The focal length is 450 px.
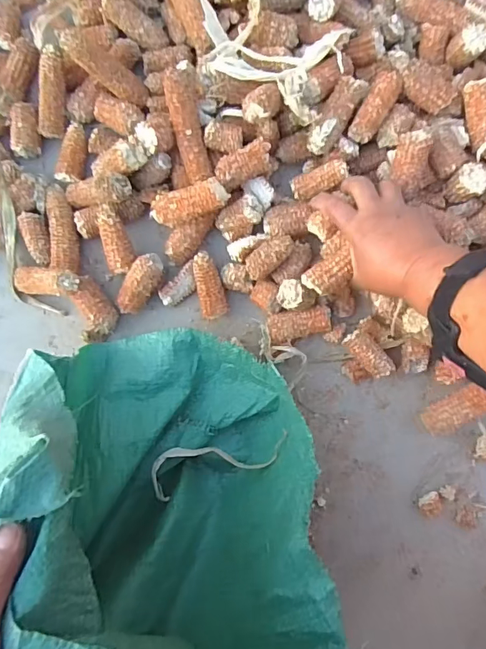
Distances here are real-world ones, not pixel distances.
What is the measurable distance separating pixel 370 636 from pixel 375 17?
2.244 ft

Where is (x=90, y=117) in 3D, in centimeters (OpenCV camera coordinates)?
(-17.7, -24.0, 52.1)

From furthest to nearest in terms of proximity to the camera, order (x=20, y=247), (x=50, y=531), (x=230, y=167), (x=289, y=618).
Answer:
(x=20, y=247), (x=230, y=167), (x=289, y=618), (x=50, y=531)

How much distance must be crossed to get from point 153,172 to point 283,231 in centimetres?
15.4

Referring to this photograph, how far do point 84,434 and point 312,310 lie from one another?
0.274m

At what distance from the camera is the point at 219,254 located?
0.524m

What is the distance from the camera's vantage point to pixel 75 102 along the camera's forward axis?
51.3 centimetres

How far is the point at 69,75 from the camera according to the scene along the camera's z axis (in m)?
0.512

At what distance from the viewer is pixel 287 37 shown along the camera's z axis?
47.4cm

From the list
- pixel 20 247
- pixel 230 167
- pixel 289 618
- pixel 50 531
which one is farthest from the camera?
pixel 20 247

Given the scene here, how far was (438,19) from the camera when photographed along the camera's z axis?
0.497 meters

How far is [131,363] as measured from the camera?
485mm

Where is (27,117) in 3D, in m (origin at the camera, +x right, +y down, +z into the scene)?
(-0.246, -0.236, 0.513)

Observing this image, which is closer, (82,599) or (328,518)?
(82,599)

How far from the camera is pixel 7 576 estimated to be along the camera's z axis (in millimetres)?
239

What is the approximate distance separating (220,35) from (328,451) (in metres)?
0.465

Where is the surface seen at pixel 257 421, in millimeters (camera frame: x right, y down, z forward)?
(16, 105, 489)

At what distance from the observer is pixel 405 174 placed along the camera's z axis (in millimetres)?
455

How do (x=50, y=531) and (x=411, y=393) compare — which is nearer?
(x=50, y=531)

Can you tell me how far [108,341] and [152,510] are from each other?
0.198m

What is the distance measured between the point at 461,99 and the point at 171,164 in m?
0.317

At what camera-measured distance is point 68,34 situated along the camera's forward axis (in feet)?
1.527

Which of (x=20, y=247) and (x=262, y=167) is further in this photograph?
(x=20, y=247)
